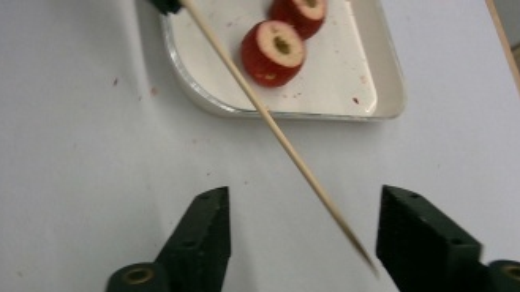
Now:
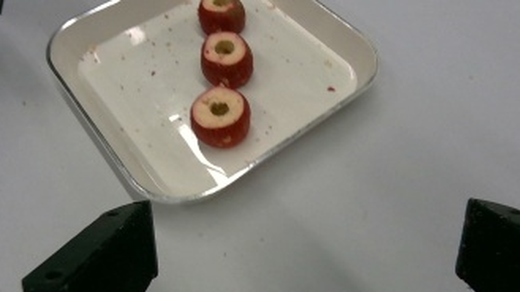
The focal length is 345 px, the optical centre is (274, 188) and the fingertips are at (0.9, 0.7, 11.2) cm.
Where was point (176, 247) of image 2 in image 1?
[167, 138]
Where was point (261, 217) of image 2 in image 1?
[255, 162]
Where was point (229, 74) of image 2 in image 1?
[298, 24]
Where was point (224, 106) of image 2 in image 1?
[285, 47]
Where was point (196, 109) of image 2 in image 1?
[262, 29]
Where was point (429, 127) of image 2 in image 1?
[401, 180]
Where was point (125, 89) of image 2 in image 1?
out of view
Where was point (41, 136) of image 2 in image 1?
out of view
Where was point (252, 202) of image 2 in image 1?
[253, 144]
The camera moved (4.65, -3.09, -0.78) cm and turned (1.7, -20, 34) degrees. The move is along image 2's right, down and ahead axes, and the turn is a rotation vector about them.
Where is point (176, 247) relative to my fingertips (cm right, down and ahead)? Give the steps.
In image 1: (167, 138)
Lens distortion: small
Corrected for the turn = (167, 138) rotated by (-1.7, 20, -34) degrees = (278, 181)
Disparity in x = 278 - 176 = 102 px
Pixels from centre = 278 - 274 = 4 px
Depth = (focal length × move right - pixels from centre × move ahead) / disparity = (345 × 4.65 - 4 × (-0.78)) / 102 = (1604.25 - (-3.12)) / 102 = 1607.37 / 102 = 15.8 cm
Right of the camera = (x - centre x) × depth / focal length = (176 - 274) × 15.8 / 345 = -4.5 cm
Down from the camera = (y - centre y) × depth / focal length = (247 - 188) × 15.8 / 345 = 2.7 cm
From the fingertips = (right, down, depth) - fingertips = (-4.5, 2.7, 15.8) - (0.9, 0.7, 11.2) = (-5.4, 2.0, 4.6) cm
Between the fingers? no
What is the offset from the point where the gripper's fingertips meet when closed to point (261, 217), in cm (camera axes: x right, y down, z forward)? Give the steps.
In image 1: (255, 162)
Lens distortion: small
Corrected for the turn = (255, 162) rotated by (-1.7, 20, -34) degrees = (362, 151)
Disparity in x = 362 - 261 = 101 px
Pixels from centre = 362 - 274 = 88 px
Depth = (focal length × move right - pixels from centre × move ahead) / disparity = (345 × 4.65 - 88 × (-0.78)) / 101 = (1604.25 - (-68.64)) / 101 = 1672.89 / 101 = 16.6 cm
Right of the camera = (x - centre x) × depth / focal length = (261 - 274) × 16.6 / 345 = -0.6 cm
Down from the camera = (y - centre y) × depth / focal length = (217 - 188) × 16.6 / 345 = 1.4 cm
From the fingertips = (right, down, depth) - fingertips = (-0.6, 1.4, 16.6) - (0.9, 0.7, 11.2) = (-1.5, 0.7, 5.4) cm
Between the fingers? no
